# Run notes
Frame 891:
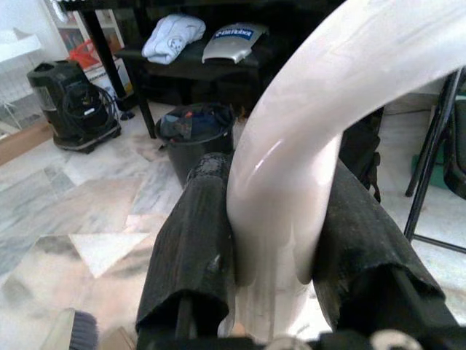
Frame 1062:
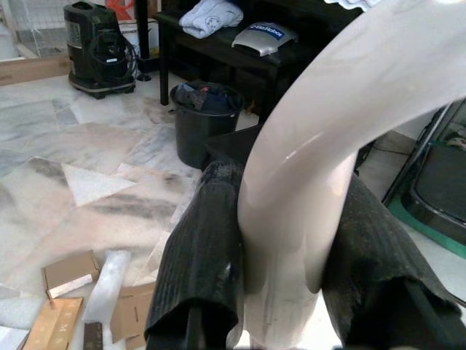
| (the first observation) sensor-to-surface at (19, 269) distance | 93.9 cm. |
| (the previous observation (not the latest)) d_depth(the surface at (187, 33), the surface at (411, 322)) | 98.1 cm. |
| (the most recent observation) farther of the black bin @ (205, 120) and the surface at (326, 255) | The black bin @ (205, 120). |
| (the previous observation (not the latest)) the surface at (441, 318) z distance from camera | 7.7 cm. |
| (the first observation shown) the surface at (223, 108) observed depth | 104.1 cm. |
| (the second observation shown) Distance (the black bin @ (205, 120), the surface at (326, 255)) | 96.6 cm. |
